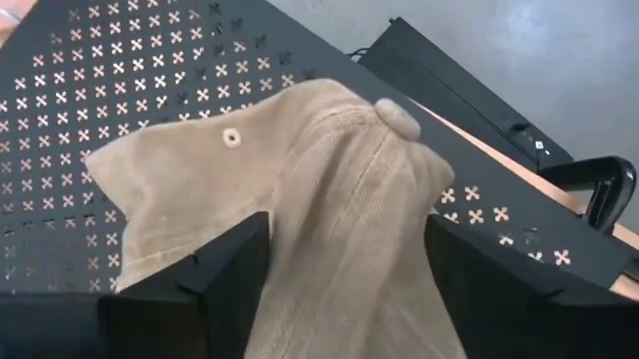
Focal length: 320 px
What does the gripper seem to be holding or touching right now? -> It seems to be holding a piece of beige fabric bunched up between its dark jaws.
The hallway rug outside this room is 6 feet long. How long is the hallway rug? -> The hallway rug is 6 feet long.
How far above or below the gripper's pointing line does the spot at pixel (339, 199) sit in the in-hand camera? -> up: 1.1 cm
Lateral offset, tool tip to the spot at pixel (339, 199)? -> left: 0.4 cm
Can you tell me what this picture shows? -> A beige cloth item is gathered between the dark jaws of a gripper, above a black surface covered in rows of small cross-shaped marks.
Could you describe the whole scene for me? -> A crumpled beige piece of fabric sits in the middle, between two dark gripper jaws at the bottom of the view. Beneath it is a black surface patterned with rows of small, light cross shapes. Past its edge there are a long black object, a black bracket-like piece and a plain grey floor.
